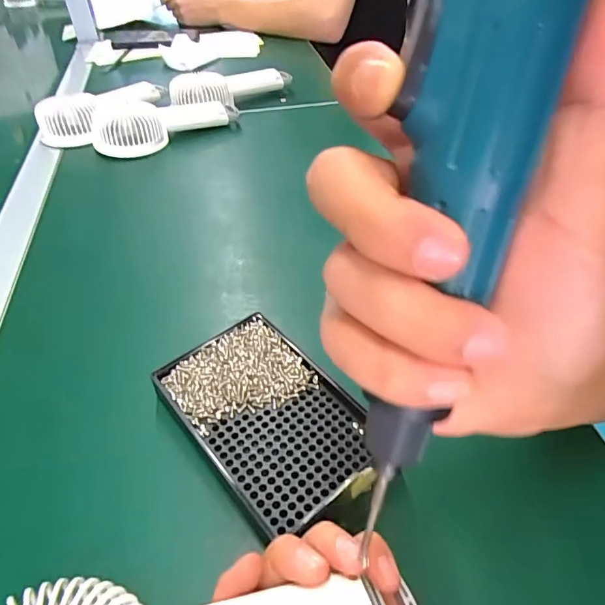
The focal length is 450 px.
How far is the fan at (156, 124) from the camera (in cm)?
58.4
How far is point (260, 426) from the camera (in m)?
0.271
